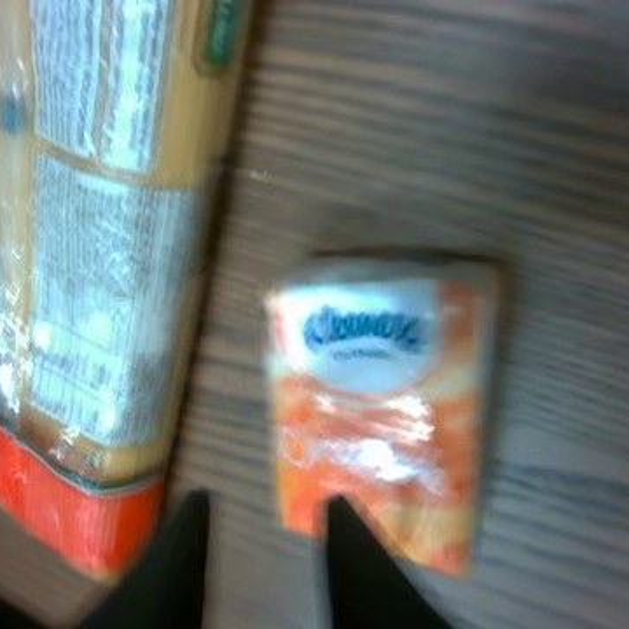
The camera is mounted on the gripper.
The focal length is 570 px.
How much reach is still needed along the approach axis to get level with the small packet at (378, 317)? 1.4 in
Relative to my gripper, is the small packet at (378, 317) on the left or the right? right
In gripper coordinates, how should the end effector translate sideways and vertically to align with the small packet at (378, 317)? 0.9 in right / 0.8 in up
